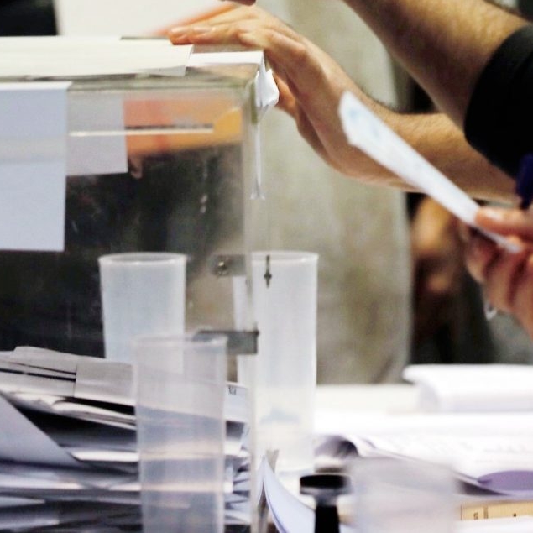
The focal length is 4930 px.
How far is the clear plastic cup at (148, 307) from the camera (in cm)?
347.9
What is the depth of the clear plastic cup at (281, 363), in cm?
367.5
